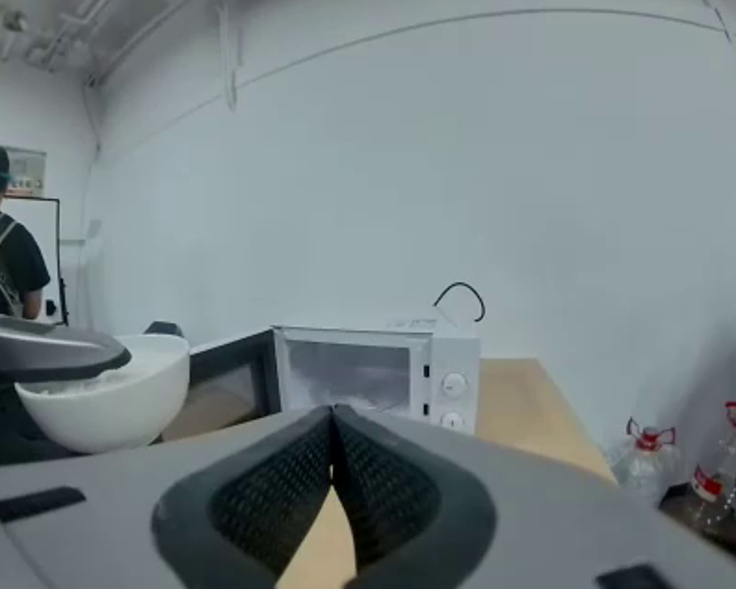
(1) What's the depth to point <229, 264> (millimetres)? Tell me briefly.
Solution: Point <229, 264> appears at a camera distance of 1233 mm.
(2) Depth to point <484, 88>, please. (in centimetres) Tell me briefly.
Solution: The depth of point <484, 88> is 82.6 cm.
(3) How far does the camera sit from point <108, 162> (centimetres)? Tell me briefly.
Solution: Point <108, 162> has a depth from the camera of 147.9 cm.
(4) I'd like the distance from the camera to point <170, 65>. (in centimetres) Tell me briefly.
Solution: The z-distance from the camera to point <170, 65> is 120.3 cm.
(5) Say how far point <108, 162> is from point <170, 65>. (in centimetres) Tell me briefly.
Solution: The real-world distance between point <108, 162> and point <170, 65> is approximately 90.9 cm.
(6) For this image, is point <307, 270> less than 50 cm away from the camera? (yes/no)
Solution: No.
